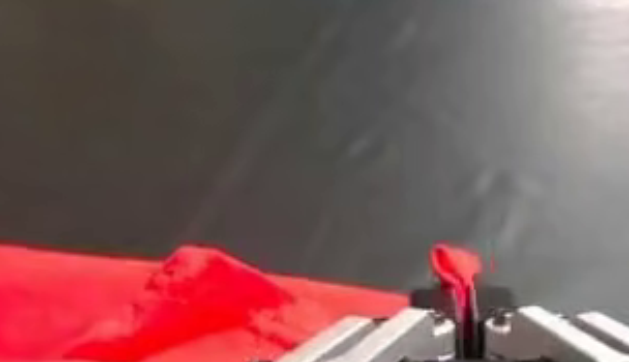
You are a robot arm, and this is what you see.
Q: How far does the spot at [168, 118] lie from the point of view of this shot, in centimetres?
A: 36.3
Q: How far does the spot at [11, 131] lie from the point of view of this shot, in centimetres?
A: 37.0
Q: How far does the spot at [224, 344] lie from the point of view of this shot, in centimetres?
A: 25.2
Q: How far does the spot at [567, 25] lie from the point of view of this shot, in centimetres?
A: 39.6
